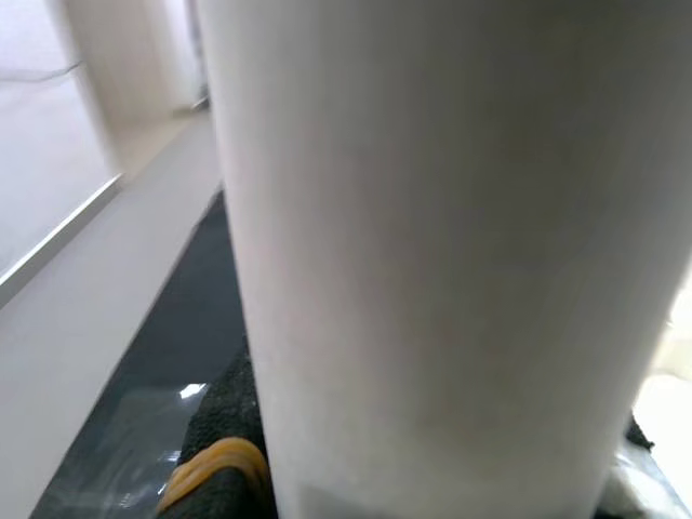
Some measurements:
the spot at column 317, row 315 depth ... 5cm
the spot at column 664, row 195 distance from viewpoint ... 5cm
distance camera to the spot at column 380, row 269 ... 5cm
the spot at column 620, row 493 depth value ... 6cm
